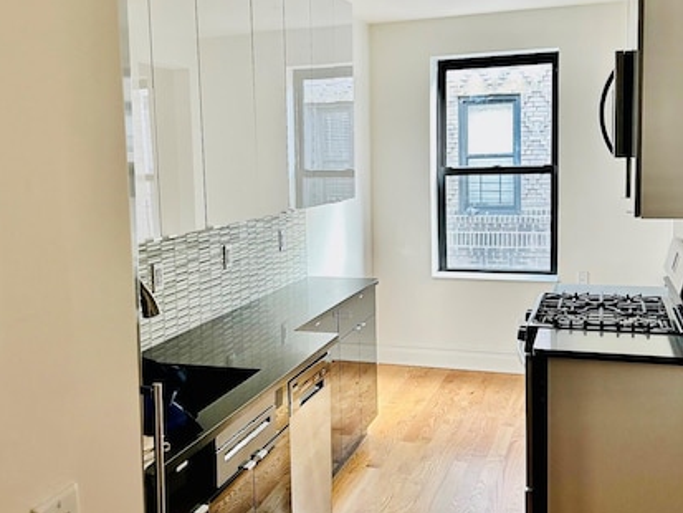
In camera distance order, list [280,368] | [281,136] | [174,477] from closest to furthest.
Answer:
[174,477]
[280,368]
[281,136]

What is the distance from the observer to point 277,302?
12.6 ft

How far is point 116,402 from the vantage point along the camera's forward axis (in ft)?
3.17

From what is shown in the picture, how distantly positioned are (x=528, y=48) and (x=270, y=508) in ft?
12.4

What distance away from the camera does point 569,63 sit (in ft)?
16.7

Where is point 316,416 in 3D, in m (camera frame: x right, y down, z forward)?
(-0.09, 0.60, 2.94)

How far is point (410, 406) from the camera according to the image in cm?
489

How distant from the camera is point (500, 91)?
5425mm

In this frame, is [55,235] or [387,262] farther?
[387,262]

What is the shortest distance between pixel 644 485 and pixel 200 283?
1.86 metres

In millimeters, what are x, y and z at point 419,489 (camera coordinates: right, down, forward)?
(363, 1090, 3710)

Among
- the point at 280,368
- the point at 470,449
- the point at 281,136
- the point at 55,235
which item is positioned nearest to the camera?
the point at 55,235

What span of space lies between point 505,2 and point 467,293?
1975mm

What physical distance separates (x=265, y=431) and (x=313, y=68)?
1771 mm

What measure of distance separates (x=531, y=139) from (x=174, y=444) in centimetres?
407

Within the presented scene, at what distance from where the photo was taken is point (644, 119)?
8.62 feet

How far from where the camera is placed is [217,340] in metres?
3.04

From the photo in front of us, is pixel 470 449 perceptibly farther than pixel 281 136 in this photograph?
Yes

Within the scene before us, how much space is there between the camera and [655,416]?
2681 mm

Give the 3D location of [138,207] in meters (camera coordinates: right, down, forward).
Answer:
(-0.57, -0.14, 2.16)

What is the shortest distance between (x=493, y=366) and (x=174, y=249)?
312 centimetres

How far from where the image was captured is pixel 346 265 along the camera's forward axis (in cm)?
521

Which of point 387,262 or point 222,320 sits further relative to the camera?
point 387,262
